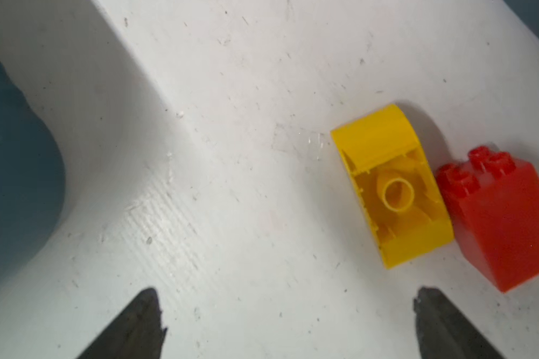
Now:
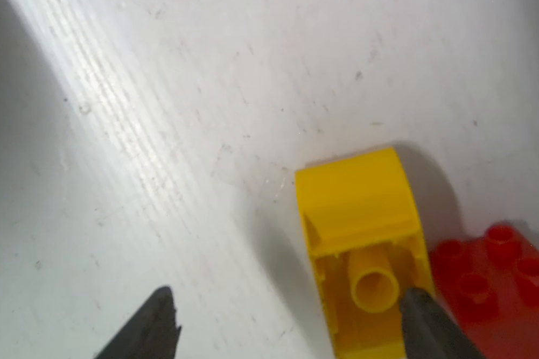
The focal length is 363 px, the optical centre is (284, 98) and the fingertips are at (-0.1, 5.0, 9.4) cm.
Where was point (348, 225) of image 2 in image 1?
[373, 153]
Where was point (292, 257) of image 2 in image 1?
[337, 198]
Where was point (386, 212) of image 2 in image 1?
[397, 140]
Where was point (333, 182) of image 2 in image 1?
[358, 130]
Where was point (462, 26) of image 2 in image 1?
[422, 19]
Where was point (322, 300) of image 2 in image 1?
[363, 206]
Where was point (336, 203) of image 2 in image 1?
[362, 142]
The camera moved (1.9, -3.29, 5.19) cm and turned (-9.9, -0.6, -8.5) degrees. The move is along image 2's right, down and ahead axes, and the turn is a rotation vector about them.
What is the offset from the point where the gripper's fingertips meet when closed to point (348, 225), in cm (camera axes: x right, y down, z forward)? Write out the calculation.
In image 1: (373, 153)
Lens distortion: small
Corrected for the turn = (373, 153) rotated by (9.9, 0.6, 8.5) degrees = (371, 103)
Shift in y = 103 − 225 = -122 px
Pixels from centre = 103 − 98 = 5 px
Depth = (focal length × move down − pixels from centre × move ahead) ÷ shift = (363 × (-3.29) − 5 × 5.19) ÷ (-122) = (-1194.27 − 25.95) ÷ (-122) = -1220.22 ÷ (-122) = 10.0 cm
Right of the camera ≈ 1.8 cm
Down from the camera ≈ 3.3 cm
Offset = (right, down, depth) − fingertips = (1.8, 3.3, 10.0) − (-0.1, 5.0, 9.4) = (1.9, -1.7, 0.6) cm
Between the fingers? maybe
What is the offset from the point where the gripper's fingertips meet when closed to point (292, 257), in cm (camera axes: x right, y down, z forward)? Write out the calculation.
In image 1: (337, 198)
Lens distortion: small
Corrected for the turn = (337, 198) rotated by (9.9, 0.6, 8.5) degrees = (329, 140)
Shift in y = 140 − 257 = -117 px
Pixels from centre = 140 − 98 = 42 px
Depth = (focal length × move down − pixels from centre × move ahead) ÷ shift = (363 × (-3.29) − 42 × 5.19) ÷ (-117) = (-1194.27 − 217.98) ÷ (-117) = -1412.25 ÷ (-117) = 12.1 cm
Right of the camera ≈ 0.3 cm
Down from the camera ≈ 5.0 cm
Offset = (right, down, depth) − fingertips = (0.3, 5.0, 12.1) − (-0.1, 5.0, 9.4) = (0.4, 0.0, 2.7) cm
Between the fingers? no
